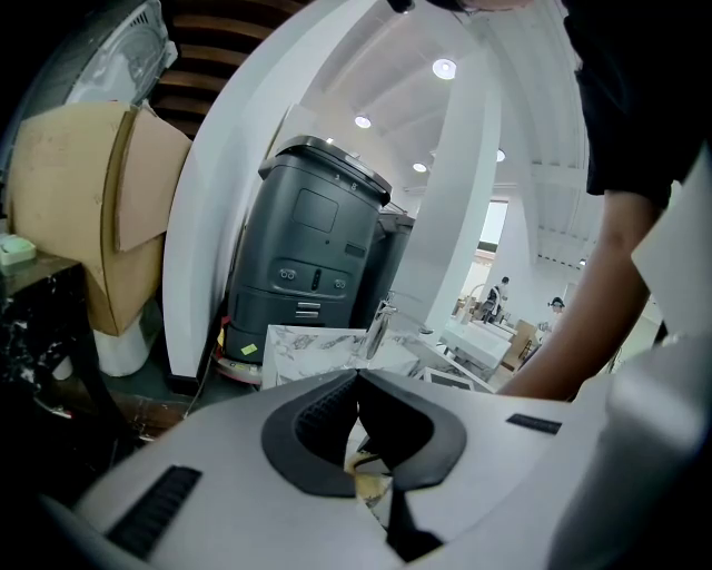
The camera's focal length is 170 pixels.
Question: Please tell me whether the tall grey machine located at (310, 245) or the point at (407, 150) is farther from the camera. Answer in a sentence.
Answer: Of the tall grey machine located at (310, 245) and the point at (407, 150), the one with the larger depth is the point at (407, 150).

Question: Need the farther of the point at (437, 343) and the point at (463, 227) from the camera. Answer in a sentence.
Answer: Out of the point at (437, 343) and the point at (463, 227), the one further from the camera is the point at (437, 343).

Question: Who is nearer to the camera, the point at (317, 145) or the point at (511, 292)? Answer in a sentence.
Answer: When the point at (317, 145) and the point at (511, 292) are compared by distance to the camera, the closer is the point at (317, 145).

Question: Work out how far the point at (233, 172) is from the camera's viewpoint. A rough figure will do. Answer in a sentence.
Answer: The estimated depth of the point at (233, 172) from the camera is 481 mm.

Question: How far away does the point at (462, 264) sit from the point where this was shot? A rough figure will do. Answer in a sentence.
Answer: Looking through the camera, the point at (462, 264) is about 618 mm away.

